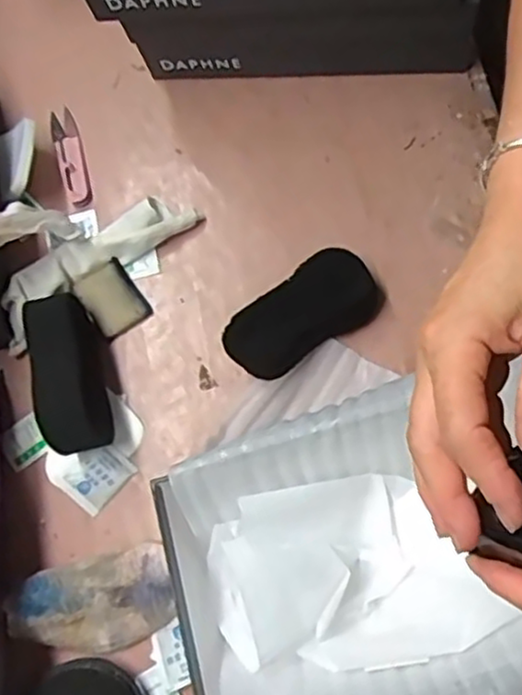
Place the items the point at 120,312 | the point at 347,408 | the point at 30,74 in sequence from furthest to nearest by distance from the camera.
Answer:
the point at 30,74 > the point at 120,312 > the point at 347,408

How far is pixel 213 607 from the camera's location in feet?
1.680

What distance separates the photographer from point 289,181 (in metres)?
0.633

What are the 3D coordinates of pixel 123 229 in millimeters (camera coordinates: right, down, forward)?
(-111, -100, 611)

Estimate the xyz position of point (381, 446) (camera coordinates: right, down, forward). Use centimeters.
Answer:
(8.7, 6.9, 48.5)

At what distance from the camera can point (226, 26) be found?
582 millimetres

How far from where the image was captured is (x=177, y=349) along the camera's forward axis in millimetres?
604

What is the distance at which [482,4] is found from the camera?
0.542 m

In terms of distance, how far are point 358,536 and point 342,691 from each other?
0.336 feet

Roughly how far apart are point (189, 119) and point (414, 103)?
209mm

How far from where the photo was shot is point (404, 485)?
50.4 cm

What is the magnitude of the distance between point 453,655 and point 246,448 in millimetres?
187

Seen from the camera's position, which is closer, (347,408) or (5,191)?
(347,408)

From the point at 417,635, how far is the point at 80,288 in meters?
0.386

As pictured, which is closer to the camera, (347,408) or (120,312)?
(347,408)

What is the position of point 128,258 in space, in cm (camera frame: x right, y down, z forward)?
(-10.9, -7.7, 62.1)

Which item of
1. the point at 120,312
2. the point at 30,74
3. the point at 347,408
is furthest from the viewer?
the point at 30,74

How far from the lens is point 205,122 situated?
66.1 centimetres

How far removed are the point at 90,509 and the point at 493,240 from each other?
0.411 m

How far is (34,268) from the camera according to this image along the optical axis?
0.616 m

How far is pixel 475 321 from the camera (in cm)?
26.5

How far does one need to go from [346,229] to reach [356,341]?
0.103m
